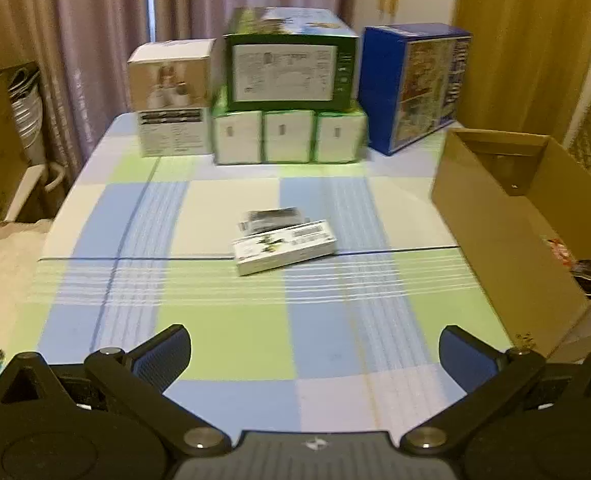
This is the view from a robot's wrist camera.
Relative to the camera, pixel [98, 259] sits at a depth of 46.6 centimetres.
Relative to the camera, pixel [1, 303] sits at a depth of 70.8 centimetres.
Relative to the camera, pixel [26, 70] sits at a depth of 114.8 centimetres.
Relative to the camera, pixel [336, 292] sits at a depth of 45.1 centimetres.
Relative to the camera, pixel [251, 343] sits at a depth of 39.2 centimetres.
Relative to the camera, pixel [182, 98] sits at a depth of 58.4 centimetres.
